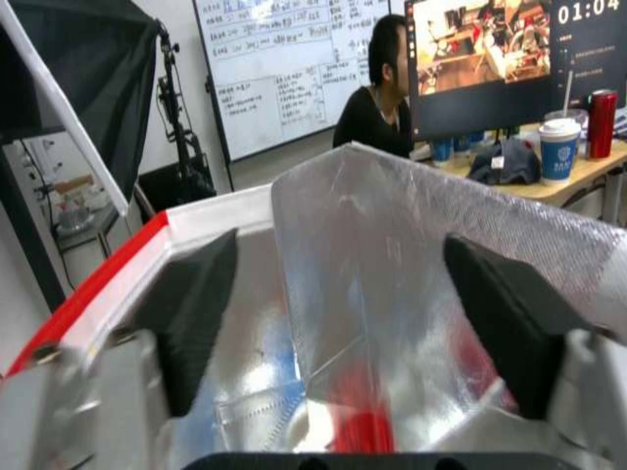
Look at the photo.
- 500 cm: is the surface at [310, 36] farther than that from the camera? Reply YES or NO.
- NO
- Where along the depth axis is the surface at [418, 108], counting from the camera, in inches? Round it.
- about 47 in
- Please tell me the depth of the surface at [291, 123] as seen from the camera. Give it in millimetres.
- about 2504 mm
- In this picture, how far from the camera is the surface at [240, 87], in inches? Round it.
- about 91 in
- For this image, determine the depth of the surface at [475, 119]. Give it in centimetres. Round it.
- about 117 cm
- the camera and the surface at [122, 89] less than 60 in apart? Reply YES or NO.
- YES
